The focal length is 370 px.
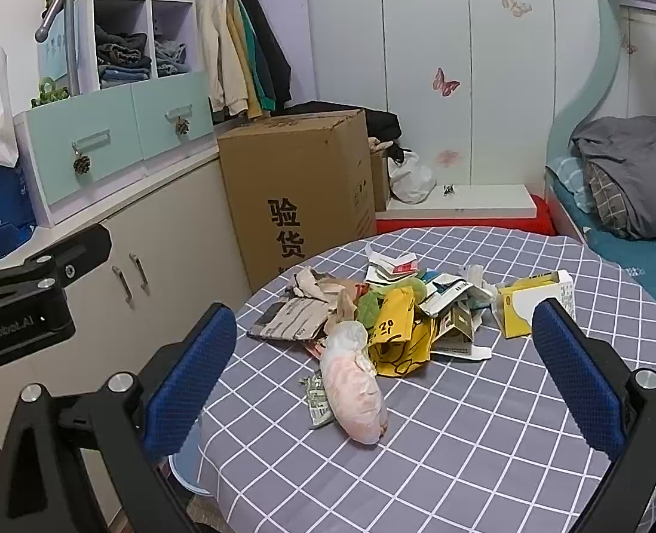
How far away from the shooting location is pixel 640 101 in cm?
112.5

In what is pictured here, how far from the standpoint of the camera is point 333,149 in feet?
3.423

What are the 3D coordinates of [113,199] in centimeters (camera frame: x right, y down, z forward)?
(-59.2, -15.1, 87.4)

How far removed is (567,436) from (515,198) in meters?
1.402

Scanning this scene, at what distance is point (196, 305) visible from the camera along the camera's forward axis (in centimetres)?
117.8

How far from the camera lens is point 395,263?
51.5cm

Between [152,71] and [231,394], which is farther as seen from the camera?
[152,71]

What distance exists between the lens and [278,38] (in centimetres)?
148.4

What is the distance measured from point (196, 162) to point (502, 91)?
1.315m

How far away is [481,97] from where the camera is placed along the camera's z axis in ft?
4.675

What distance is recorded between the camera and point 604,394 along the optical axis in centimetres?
6.2

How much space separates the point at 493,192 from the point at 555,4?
3.095 feet

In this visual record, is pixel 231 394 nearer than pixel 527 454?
No

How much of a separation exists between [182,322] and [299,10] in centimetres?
141.1

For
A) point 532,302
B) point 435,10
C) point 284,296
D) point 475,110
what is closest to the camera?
point 532,302

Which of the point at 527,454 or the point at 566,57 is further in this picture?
the point at 566,57

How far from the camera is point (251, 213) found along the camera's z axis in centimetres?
126.0

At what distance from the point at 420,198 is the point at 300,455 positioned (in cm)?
139.7

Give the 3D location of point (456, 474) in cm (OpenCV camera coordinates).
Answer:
(9.5, 17.6, 25.4)

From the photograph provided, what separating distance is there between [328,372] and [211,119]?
1.202 m

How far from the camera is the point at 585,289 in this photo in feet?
1.326

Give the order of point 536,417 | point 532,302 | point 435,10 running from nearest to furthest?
point 536,417, point 532,302, point 435,10

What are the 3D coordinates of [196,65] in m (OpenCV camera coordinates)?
(-0.518, -0.713, 1.164)
